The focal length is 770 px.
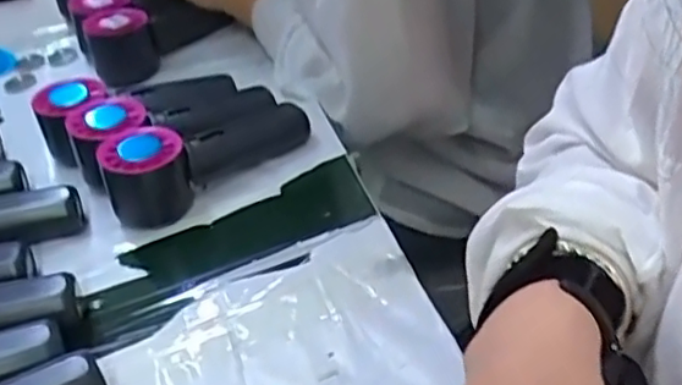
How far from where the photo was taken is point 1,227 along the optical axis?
0.518 m

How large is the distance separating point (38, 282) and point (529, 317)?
31.0cm

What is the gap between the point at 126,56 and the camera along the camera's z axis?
67.7 cm

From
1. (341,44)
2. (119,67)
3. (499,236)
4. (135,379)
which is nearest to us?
(499,236)

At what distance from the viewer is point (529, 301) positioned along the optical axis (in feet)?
0.967

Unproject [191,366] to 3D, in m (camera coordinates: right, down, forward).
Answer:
(-0.087, 0.100, 0.440)

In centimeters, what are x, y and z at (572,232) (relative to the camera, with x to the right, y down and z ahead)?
(10.1, 1.8, 33.1)

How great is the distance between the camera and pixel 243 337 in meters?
0.448

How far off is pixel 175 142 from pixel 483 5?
288mm

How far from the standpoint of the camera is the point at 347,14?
0.591 meters

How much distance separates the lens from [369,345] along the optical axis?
1.424 ft

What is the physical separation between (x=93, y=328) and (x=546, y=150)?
0.948 ft

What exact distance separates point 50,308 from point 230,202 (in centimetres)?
14.8

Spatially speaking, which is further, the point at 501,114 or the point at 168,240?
the point at 501,114

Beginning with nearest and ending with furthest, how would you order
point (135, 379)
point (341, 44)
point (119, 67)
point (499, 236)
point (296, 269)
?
point (499, 236) → point (135, 379) → point (296, 269) → point (341, 44) → point (119, 67)

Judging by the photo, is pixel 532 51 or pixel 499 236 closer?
pixel 499 236

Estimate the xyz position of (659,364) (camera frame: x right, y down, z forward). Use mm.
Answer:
(130, 71, 310)

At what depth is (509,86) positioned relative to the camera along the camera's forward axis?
2.256 ft

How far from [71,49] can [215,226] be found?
36.5 cm

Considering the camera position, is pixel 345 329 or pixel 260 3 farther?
pixel 260 3

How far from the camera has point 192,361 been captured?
1.455ft

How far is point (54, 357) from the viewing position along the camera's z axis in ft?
1.384

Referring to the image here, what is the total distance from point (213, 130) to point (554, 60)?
33.1cm
